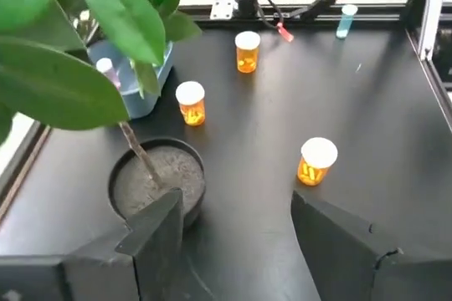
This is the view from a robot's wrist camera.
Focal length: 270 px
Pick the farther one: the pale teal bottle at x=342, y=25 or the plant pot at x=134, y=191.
the pale teal bottle
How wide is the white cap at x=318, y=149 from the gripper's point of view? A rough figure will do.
2 inches
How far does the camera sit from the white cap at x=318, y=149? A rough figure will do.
15 inches
